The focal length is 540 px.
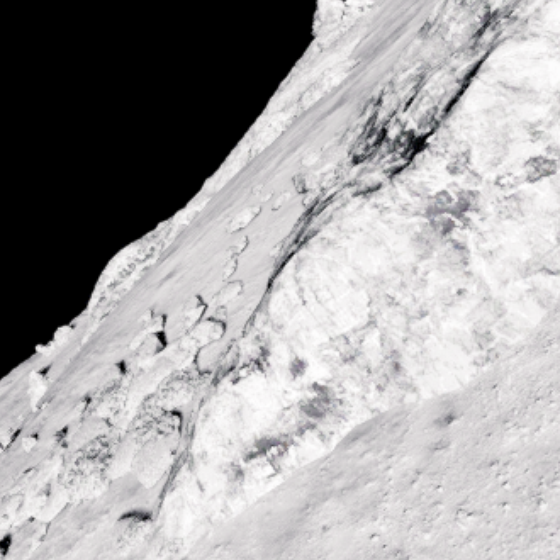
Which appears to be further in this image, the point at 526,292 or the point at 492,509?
the point at 526,292

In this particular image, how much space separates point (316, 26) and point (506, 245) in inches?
1206

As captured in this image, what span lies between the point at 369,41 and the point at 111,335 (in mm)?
15453

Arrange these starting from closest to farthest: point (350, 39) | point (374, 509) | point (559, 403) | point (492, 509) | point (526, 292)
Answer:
point (492, 509) < point (559, 403) < point (374, 509) < point (526, 292) < point (350, 39)

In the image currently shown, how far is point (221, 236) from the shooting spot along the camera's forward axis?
17143mm

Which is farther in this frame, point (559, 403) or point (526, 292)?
point (526, 292)

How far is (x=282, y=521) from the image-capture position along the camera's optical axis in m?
7.59

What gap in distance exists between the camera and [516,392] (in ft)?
22.4

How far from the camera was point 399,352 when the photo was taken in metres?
7.74

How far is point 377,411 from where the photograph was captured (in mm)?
7909

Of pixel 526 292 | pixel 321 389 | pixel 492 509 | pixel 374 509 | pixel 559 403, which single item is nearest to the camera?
pixel 492 509

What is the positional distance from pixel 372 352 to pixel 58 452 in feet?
29.4

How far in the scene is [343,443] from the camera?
7.92 m

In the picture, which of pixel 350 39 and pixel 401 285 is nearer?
pixel 401 285

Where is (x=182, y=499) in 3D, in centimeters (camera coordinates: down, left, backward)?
(342, 157, -854)

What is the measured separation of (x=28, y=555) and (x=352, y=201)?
9.76 meters

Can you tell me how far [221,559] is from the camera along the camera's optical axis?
7786 mm

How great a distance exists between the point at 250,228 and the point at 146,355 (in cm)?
489

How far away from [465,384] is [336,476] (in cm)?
210

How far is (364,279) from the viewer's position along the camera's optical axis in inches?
312

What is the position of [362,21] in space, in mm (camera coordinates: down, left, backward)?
(-12875, -3933, -26906)

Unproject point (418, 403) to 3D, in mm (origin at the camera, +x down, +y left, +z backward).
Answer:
(1634, -1809, -7613)

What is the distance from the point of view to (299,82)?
24514 millimetres
